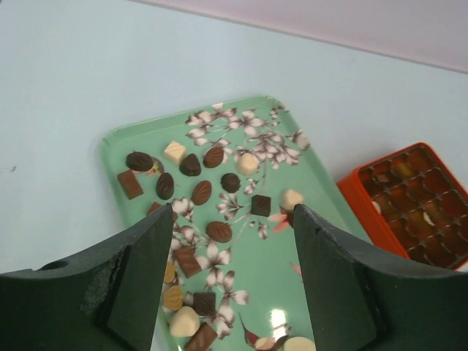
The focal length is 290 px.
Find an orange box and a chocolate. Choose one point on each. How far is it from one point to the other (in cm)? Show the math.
Orange box: pixel (405, 197), depth ≈ 43.5 cm
Chocolate: pixel (127, 179), depth ≈ 36.8 cm
Offset across the image ≈ 40.1 cm
Depth offset = 43.5 − 36.8 = 6.7 cm
Distance = √(offset across the image² + depth offset²) = √(40.1² + 6.7²) = 40.7 cm
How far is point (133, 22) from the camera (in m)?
0.517
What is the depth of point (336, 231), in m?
0.104
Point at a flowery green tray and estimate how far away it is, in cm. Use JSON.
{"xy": [252, 272], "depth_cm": 36.6}
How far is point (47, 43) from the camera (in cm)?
44.9
